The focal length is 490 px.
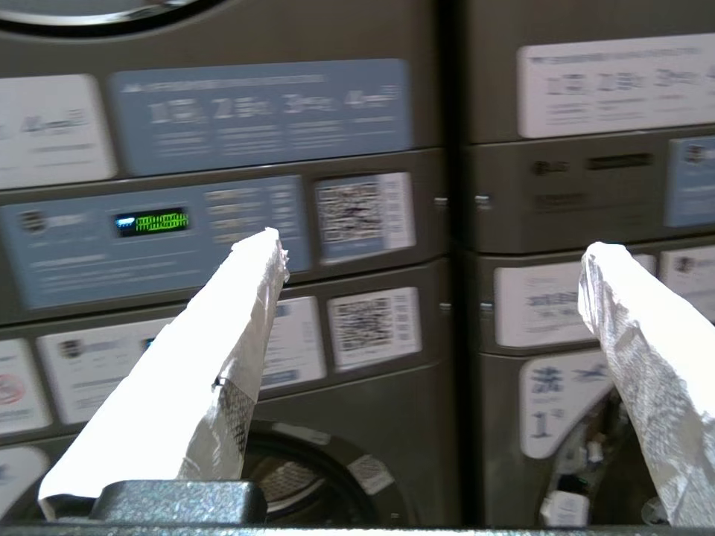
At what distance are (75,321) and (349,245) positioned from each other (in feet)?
0.950

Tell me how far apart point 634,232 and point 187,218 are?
0.488 metres

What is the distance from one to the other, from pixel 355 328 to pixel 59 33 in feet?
1.310

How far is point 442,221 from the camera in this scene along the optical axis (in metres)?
0.541

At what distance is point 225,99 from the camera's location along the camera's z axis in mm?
477

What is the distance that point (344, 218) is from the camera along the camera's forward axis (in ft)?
1.701

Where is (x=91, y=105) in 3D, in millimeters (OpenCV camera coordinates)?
(-245, -151, 464)

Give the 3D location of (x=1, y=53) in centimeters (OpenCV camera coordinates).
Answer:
(-31.2, -18.8, 44.7)

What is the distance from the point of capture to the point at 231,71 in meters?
0.473

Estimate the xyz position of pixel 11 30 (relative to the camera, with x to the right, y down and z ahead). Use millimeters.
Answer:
(-303, -208, 446)

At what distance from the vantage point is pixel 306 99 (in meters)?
0.487

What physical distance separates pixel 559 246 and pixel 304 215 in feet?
0.933

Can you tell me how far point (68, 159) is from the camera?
1.553 ft

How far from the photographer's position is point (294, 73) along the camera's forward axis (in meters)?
0.480

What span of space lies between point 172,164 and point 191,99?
6.5cm

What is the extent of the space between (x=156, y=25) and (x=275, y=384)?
0.388 metres

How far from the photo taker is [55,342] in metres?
0.513

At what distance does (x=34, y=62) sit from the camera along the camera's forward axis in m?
0.451
